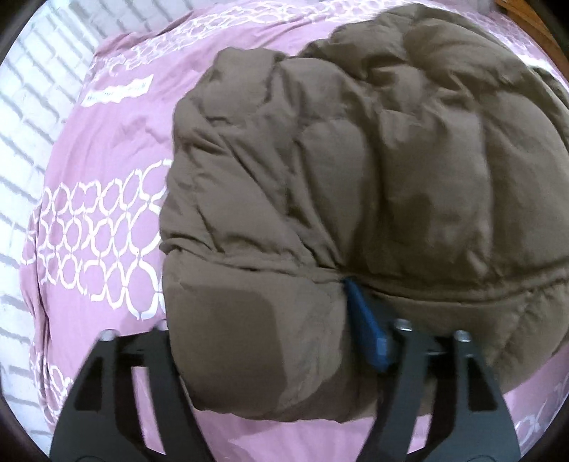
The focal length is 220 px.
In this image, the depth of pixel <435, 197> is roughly 7 cm.
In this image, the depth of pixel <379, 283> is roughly 9 cm.
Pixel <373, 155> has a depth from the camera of 9 cm.
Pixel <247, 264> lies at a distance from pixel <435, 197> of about 7 cm.
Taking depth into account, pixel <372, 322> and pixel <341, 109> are 10 cm apart.
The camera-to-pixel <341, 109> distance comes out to 10 cm.
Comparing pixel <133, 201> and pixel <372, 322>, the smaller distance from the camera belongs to pixel <372, 322>.
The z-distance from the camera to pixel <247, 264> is 8 cm.
